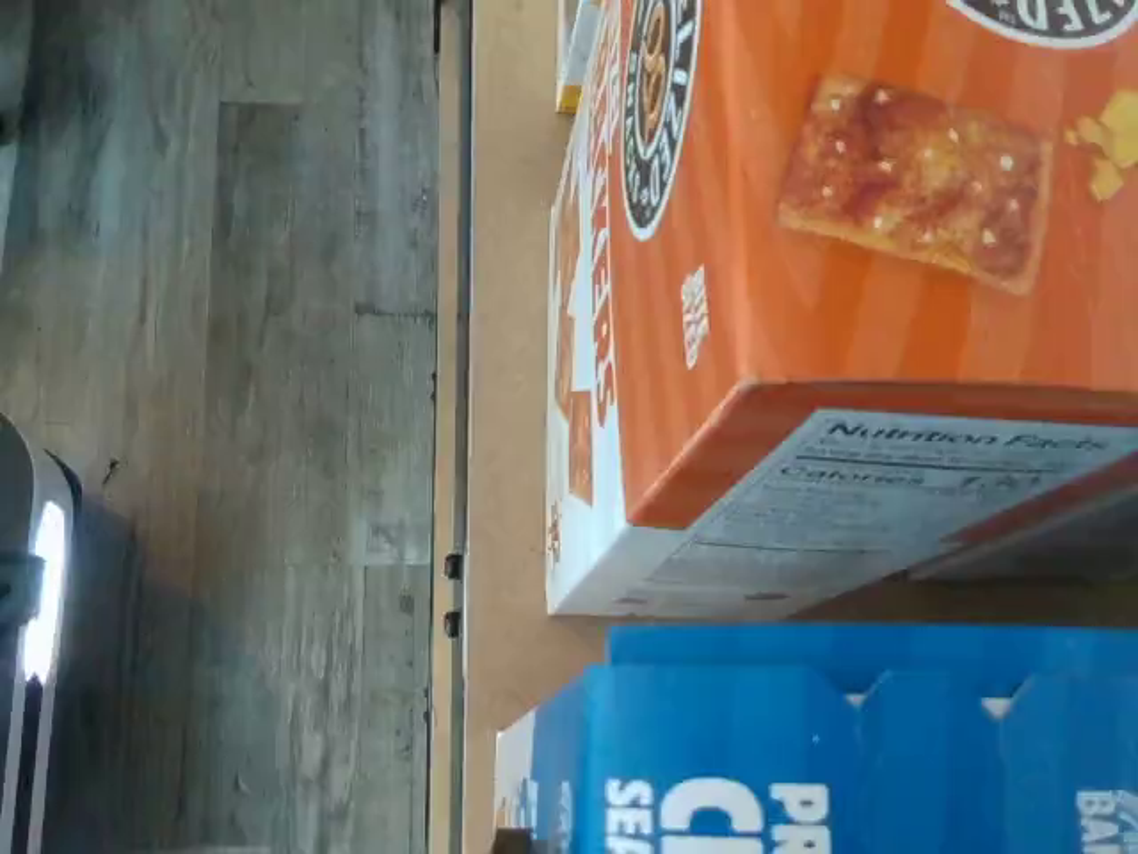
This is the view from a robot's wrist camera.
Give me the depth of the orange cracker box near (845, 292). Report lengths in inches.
5.2 inches

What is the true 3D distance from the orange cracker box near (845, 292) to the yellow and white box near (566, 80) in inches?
10.1 inches

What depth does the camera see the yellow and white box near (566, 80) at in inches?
14.3 inches

